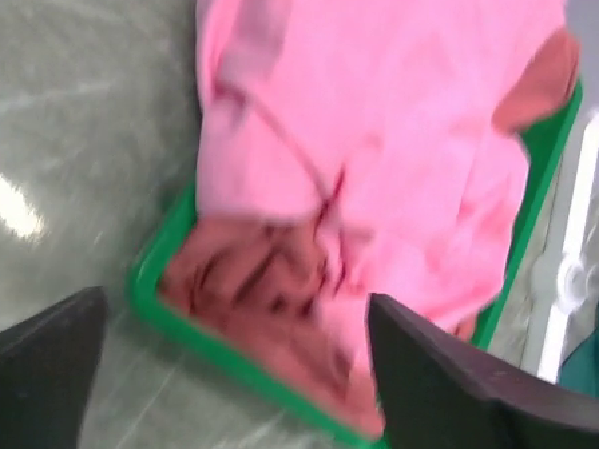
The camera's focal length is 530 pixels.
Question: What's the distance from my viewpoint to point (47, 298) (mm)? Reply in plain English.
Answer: The estimated depth of point (47, 298) from the camera is 266 millimetres.

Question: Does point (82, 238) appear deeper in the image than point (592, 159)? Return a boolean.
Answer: false

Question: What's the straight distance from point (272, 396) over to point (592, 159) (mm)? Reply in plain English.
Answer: The distance of point (272, 396) from point (592, 159) is about 458 millimetres.

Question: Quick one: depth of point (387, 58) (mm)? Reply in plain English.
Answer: In camera coordinates, point (387, 58) has a depth of 256 millimetres.

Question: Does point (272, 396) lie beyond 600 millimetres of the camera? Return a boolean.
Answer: false

